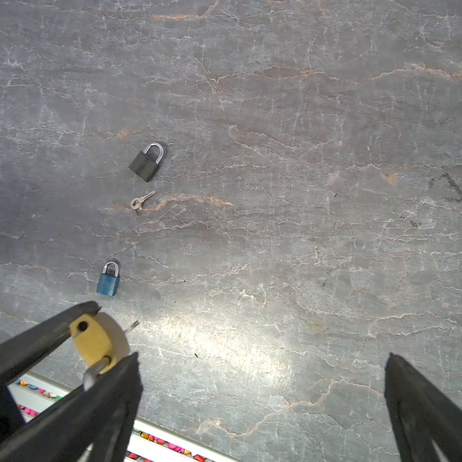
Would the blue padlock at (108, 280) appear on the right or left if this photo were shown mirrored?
Right.

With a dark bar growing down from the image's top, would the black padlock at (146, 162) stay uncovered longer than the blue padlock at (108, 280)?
No.

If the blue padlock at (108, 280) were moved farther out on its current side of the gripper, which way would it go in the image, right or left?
Left.

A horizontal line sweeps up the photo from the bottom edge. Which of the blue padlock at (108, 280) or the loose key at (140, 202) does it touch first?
The blue padlock.

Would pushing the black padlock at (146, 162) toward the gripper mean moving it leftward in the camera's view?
No.

